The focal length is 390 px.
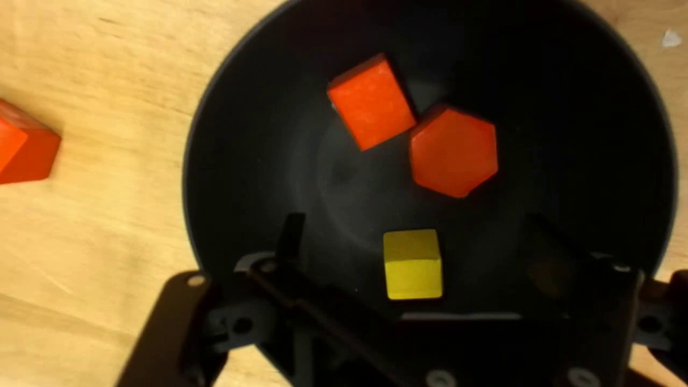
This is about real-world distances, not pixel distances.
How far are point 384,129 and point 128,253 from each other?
175mm

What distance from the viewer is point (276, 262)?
116 millimetres

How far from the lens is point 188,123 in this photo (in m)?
0.21

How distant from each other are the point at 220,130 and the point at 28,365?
10.65 inches

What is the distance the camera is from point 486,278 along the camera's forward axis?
19.7 centimetres

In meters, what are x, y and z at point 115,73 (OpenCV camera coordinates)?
(-0.118, -0.063, 0.202)

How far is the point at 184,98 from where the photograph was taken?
0.665 feet

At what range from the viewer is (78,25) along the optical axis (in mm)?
196

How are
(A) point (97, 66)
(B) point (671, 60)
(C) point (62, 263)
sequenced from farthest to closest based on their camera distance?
1. (C) point (62, 263)
2. (A) point (97, 66)
3. (B) point (671, 60)

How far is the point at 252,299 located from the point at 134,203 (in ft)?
0.51

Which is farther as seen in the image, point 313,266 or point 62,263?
point 62,263

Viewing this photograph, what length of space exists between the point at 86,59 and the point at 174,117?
52 mm

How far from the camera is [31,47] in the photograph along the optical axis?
7.98 inches

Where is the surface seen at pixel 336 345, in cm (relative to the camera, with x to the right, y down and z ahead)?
(-0.2, 3.1, 8.2)

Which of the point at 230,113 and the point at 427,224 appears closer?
the point at 230,113

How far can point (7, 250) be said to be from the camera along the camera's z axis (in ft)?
0.82

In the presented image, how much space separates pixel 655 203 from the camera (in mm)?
132

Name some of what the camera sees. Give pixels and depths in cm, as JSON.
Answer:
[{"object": "red hexagonal block", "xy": [454, 153], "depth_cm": 17.1}, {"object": "bright red square-faced block", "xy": [372, 104], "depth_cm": 16.5}, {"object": "small round glossy black bowl", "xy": [246, 155], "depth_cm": 16.3}, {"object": "small solid yellow block", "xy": [413, 266], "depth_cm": 19.1}]
